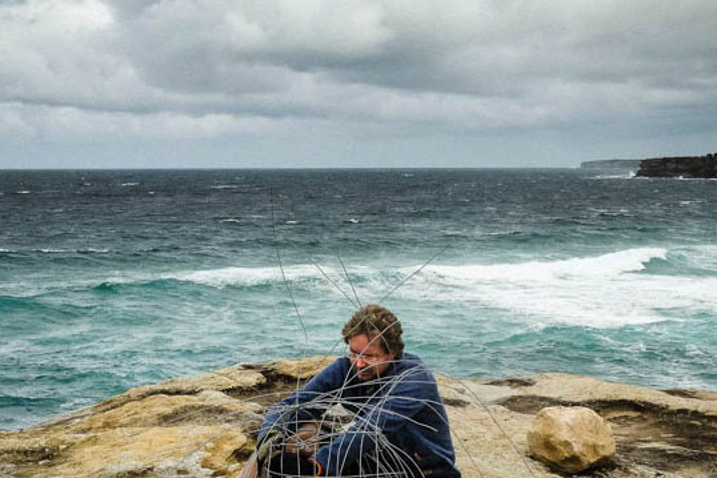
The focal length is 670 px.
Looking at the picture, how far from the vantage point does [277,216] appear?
5108cm

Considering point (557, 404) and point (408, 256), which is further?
point (408, 256)

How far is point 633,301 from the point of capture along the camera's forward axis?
1843 cm

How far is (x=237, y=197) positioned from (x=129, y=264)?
45.5m

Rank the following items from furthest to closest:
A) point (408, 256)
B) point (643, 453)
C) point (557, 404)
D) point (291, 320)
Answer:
1. point (408, 256)
2. point (291, 320)
3. point (557, 404)
4. point (643, 453)

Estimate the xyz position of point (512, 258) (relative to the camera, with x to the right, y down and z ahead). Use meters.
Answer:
(6.48, 0.87, 28.27)

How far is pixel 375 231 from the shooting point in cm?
3980

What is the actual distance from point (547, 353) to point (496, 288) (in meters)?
7.71

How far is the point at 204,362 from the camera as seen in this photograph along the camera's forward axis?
46.1 ft

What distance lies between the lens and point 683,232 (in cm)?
3799

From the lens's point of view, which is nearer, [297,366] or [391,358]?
[391,358]

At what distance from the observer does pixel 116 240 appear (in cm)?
3588

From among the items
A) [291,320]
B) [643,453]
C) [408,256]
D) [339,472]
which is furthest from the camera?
[408,256]

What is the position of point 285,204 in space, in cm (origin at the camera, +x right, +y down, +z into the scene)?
(-721, -335, 6738)

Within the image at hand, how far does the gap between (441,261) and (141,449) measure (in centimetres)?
2294

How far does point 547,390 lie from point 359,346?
485 cm

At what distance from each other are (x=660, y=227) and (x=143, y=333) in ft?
113

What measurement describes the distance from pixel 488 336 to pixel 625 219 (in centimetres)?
3531

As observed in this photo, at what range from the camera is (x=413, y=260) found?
2887 cm

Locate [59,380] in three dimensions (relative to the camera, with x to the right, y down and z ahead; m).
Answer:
(-5.81, 2.76, 13.05)

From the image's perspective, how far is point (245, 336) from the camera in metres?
16.1

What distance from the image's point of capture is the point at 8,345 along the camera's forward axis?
50.8ft

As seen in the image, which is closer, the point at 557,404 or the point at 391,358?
the point at 391,358
